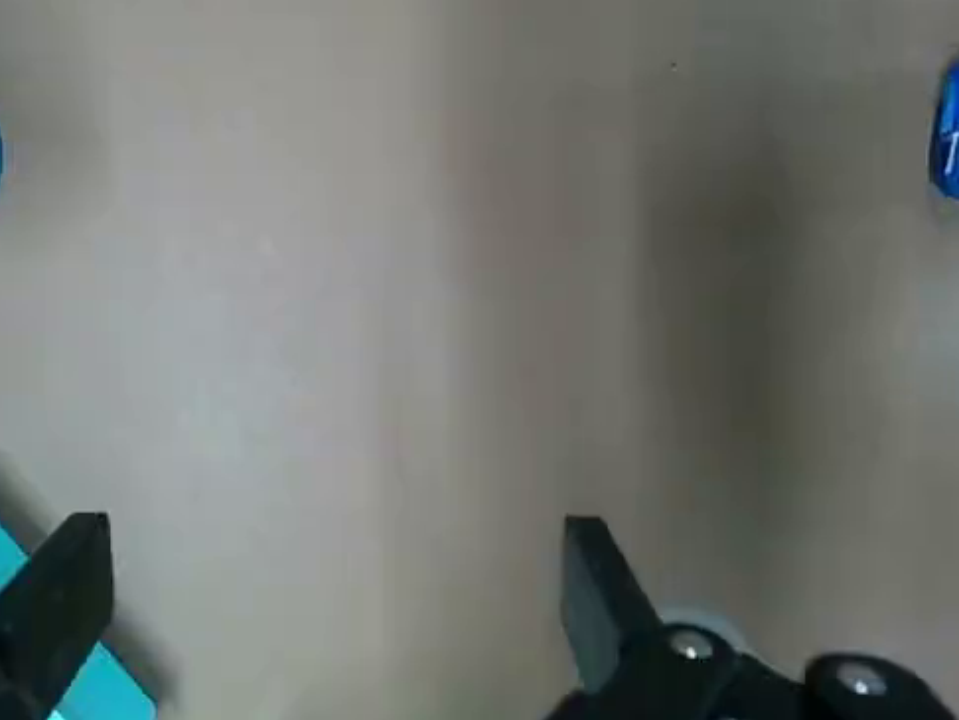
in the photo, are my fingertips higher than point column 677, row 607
yes
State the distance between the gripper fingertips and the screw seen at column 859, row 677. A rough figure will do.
0.09 m
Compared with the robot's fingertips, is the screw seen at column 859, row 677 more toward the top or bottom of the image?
bottom
